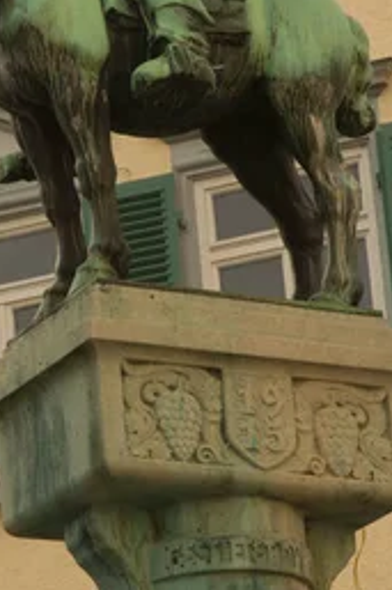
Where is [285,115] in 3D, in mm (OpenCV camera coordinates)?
(286, -573, 11283)

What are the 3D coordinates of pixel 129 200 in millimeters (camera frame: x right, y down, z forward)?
(-347, -490, 18368)

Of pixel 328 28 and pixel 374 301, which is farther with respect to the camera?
pixel 374 301

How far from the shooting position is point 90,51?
35.9 ft

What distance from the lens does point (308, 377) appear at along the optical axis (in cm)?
1083

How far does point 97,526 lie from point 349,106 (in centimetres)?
188

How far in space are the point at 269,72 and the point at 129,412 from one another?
4.65 ft

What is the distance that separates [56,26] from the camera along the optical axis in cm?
1090

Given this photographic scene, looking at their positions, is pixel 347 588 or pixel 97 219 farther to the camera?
pixel 347 588

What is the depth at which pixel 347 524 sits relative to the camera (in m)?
11.0

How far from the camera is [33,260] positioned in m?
18.5

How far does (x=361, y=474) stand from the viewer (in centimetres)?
1079

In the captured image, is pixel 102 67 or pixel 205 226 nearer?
pixel 102 67

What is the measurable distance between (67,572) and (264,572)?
7.21 m

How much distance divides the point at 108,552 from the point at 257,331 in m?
0.82

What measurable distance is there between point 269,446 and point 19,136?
1.44 m

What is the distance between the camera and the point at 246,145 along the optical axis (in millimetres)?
11618

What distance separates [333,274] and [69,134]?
0.99m

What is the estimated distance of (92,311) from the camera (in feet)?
34.4

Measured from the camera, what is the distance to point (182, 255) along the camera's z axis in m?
18.2

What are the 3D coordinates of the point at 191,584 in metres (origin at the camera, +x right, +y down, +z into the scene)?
(-0.01, 0.86, 10.53)
